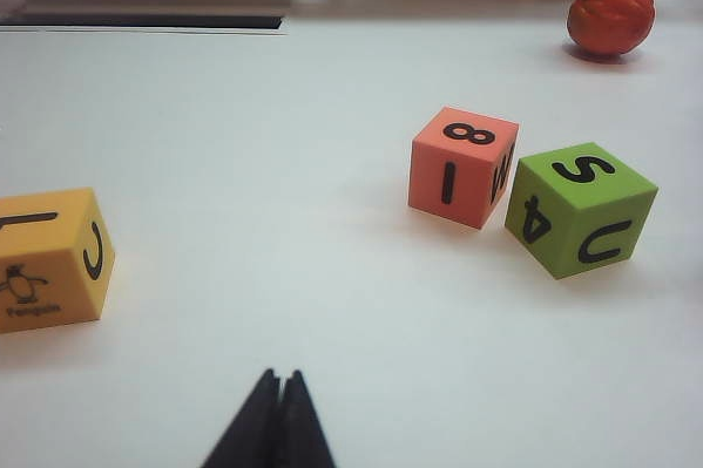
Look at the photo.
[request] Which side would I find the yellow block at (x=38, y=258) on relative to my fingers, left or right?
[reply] left
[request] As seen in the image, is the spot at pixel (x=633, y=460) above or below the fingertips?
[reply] below
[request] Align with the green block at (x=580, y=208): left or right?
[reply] right
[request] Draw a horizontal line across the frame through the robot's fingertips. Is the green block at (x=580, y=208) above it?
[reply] yes
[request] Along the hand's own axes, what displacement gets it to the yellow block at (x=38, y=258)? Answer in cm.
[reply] 13.2 left / 7.8 down / 13.0 forward
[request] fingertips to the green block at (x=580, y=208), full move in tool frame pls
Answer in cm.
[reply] 12.8 right / 6.7 down / 16.2 forward
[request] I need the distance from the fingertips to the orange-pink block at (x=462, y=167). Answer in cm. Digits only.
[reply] 23.8
